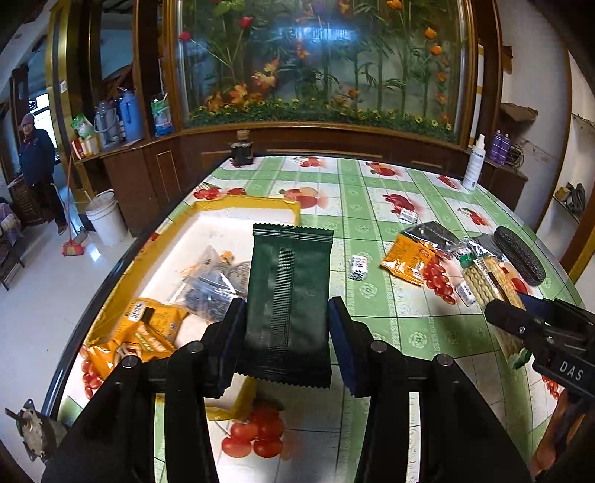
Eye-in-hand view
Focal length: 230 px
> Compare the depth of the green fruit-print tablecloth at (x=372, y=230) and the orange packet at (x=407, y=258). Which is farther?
The green fruit-print tablecloth.
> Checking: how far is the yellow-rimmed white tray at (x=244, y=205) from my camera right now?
35.3 cm.
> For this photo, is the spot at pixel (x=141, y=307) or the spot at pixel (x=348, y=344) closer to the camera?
The spot at pixel (x=348, y=344).
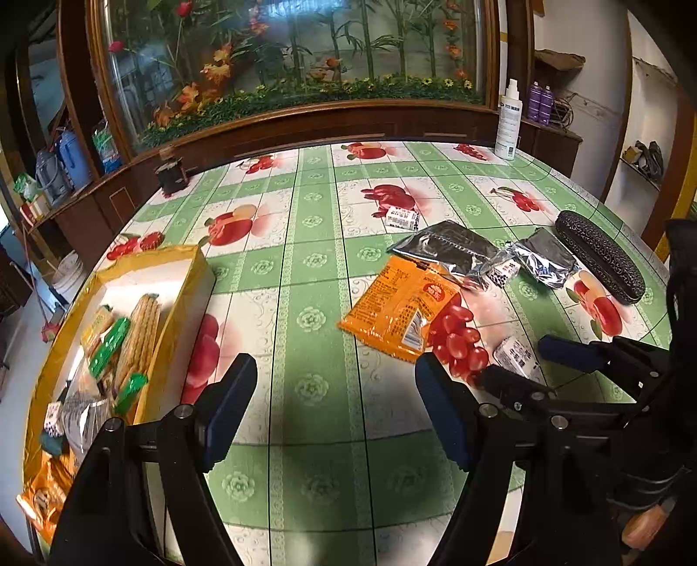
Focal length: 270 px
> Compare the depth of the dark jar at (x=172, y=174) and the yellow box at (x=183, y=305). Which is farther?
The dark jar.
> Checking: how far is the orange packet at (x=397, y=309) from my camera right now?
18.6 cm.
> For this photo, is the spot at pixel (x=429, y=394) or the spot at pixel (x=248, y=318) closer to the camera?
The spot at pixel (x=429, y=394).
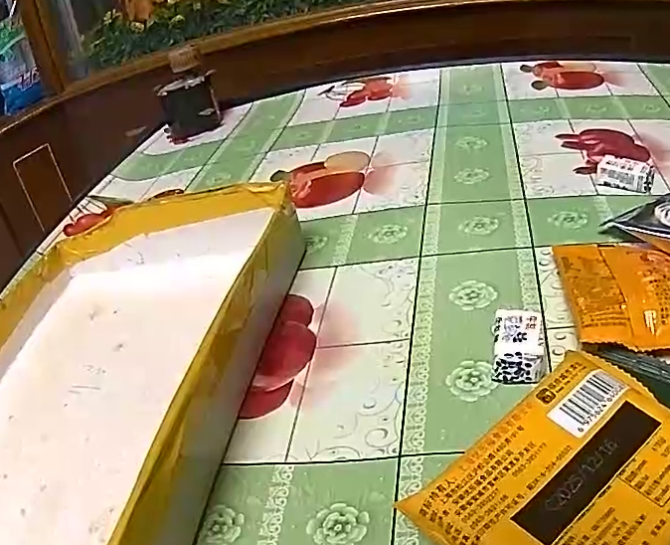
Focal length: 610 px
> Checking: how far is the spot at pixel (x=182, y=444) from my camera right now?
20.0 cm.
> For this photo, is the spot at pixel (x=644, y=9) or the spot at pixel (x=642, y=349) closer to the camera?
The spot at pixel (x=642, y=349).
